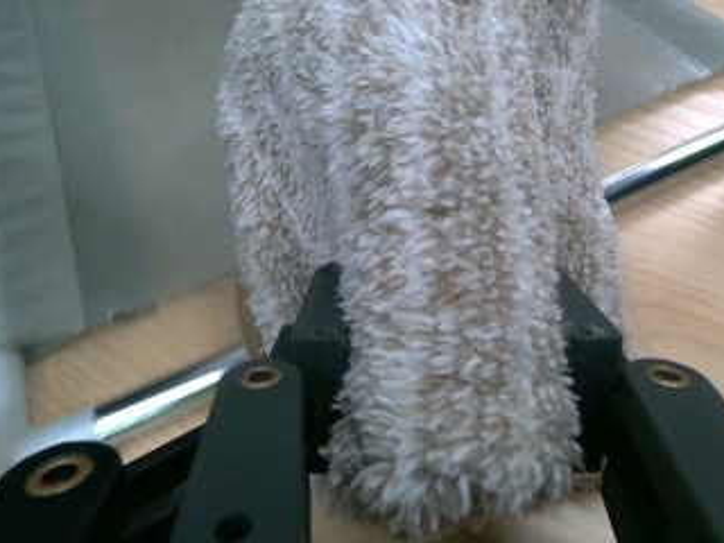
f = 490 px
In this image, the point at x=562, y=64 is behind the point at x=345, y=360 by roughly 26 mm.
The distance between the lens and the point at x=261, y=335 is 101 mm.
In camera coordinates, the point at x=173, y=354 has a depth of 131 mm.
In this image, the depth of the point at x=356, y=306 is roughly 77 mm.
The photo places the point at x=584, y=82 at a depth of 105 mm.
